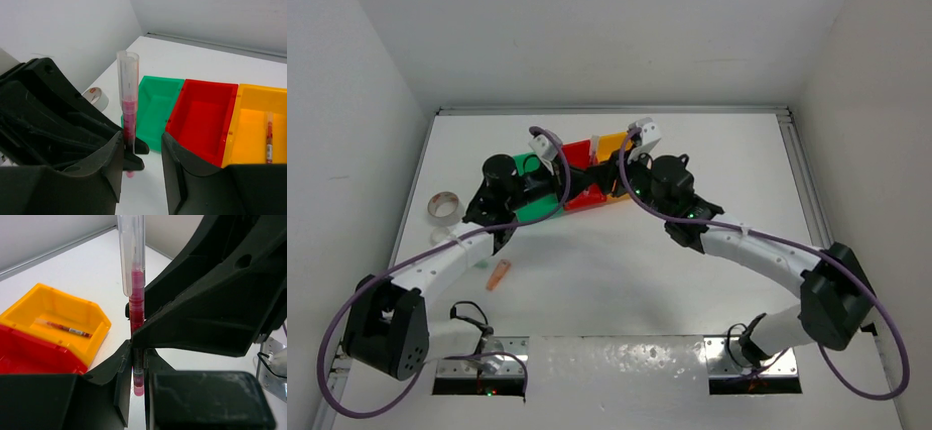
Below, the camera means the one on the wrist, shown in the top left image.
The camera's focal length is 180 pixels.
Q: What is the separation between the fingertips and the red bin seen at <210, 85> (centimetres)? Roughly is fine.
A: Estimated at 30 centimetres.
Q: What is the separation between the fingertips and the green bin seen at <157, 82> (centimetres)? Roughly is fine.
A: Estimated at 35 centimetres.
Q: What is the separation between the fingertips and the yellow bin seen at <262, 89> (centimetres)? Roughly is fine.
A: Estimated at 31 centimetres.
